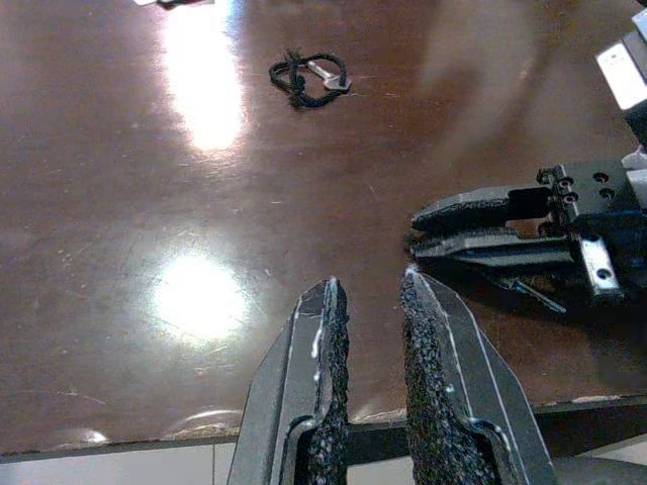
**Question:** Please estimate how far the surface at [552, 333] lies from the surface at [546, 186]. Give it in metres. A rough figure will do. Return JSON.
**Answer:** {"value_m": 0.08}

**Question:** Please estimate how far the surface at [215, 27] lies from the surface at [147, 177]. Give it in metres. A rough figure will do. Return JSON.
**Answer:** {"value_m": 0.18}

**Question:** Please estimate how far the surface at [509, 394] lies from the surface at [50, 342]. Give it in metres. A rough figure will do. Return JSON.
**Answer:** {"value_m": 0.21}

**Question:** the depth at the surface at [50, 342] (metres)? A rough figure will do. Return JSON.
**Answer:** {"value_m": 0.20}

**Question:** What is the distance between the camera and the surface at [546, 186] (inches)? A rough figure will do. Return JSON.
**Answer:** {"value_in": 8}

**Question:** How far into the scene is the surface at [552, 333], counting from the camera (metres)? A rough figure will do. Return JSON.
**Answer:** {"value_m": 0.21}

